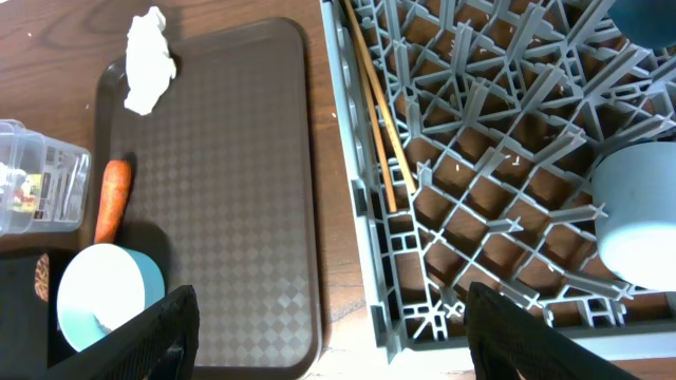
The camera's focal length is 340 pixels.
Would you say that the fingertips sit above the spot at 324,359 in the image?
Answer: yes
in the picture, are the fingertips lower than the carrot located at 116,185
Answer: yes
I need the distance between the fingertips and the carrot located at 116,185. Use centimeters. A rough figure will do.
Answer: 42 centimeters
